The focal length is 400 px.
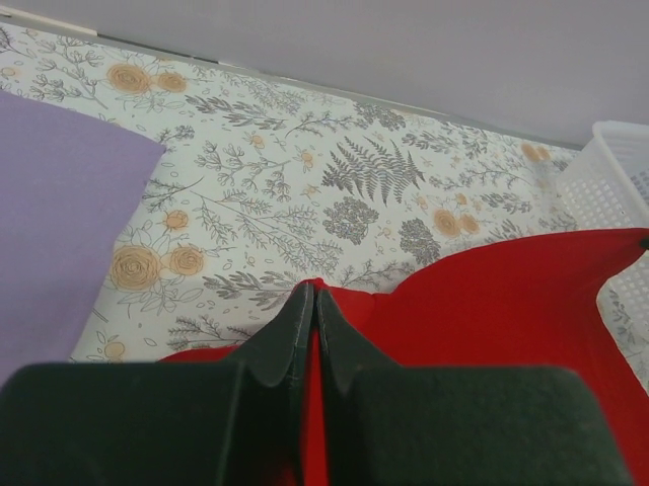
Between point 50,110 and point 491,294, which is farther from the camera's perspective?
point 491,294

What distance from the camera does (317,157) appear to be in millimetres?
452

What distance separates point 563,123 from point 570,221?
0.694 ft

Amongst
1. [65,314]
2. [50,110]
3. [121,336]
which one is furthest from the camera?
[50,110]

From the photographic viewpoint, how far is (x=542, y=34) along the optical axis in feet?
1.736

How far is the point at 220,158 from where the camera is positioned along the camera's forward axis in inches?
15.51

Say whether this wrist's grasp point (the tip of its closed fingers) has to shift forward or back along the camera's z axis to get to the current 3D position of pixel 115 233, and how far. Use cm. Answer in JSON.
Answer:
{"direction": "forward", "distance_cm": 14.8}

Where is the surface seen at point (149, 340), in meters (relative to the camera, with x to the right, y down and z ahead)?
(-0.124, 0.070, 0.295)

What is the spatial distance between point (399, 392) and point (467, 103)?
680mm

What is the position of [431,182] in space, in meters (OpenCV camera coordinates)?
(0.150, -0.084, 0.518)

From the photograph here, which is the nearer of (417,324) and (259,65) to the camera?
(417,324)

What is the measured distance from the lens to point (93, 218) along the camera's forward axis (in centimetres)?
29.5

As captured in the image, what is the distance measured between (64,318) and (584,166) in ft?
2.200

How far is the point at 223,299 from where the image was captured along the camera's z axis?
333 millimetres

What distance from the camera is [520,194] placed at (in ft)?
1.957

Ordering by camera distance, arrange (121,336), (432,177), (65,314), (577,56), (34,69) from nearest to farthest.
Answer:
(65,314) < (121,336) < (34,69) < (432,177) < (577,56)

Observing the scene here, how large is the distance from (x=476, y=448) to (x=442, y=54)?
591mm

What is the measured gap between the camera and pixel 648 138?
651 mm

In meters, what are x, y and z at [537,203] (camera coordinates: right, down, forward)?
(0.340, -0.067, 0.606)

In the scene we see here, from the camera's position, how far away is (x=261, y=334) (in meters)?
0.095

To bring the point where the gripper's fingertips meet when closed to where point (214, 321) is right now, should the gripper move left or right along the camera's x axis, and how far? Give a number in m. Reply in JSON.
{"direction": "left", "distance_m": 0.081}

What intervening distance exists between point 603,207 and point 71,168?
2.154ft

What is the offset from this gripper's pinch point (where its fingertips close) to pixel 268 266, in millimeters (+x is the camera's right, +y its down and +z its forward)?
(-43, 0, 214)

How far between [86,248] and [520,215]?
1.793 ft

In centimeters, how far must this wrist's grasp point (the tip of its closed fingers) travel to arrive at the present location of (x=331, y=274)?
24.0

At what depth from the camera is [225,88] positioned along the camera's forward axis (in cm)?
43.8

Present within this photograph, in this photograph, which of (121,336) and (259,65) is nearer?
(121,336)
